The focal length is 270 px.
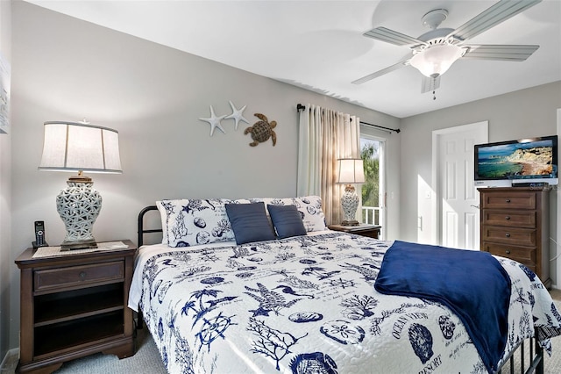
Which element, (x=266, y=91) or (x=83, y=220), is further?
(x=266, y=91)

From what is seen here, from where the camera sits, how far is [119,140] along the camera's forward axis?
7.64 ft

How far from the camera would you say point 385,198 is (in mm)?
4719

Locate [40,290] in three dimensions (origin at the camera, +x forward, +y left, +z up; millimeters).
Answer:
(1652, 1448, -622)

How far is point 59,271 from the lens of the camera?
170cm

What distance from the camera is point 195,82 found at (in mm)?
2729

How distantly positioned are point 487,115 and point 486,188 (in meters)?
1.19

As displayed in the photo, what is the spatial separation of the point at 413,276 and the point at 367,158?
4.00 meters

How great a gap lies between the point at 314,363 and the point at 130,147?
91.3 inches

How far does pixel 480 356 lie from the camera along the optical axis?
41.6 inches

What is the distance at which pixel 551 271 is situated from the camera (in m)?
3.29

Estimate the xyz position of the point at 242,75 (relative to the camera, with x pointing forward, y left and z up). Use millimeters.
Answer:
(3027, 422, 1236)

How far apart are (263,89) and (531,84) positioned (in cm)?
335

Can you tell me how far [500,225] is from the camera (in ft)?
10.9

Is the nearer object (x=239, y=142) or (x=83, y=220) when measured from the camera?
(x=83, y=220)

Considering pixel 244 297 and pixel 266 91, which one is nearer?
pixel 244 297

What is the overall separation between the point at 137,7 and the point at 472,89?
3.85 meters

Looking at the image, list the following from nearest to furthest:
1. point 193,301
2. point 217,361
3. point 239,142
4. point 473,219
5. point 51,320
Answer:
point 217,361
point 193,301
point 51,320
point 239,142
point 473,219

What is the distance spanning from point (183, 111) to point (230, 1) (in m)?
1.10

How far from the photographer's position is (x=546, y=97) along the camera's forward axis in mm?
3373

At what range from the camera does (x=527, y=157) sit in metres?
3.39

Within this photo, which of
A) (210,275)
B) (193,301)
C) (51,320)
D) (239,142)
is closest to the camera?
(193,301)

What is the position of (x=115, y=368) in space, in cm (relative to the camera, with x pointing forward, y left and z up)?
(180, 108, -119)
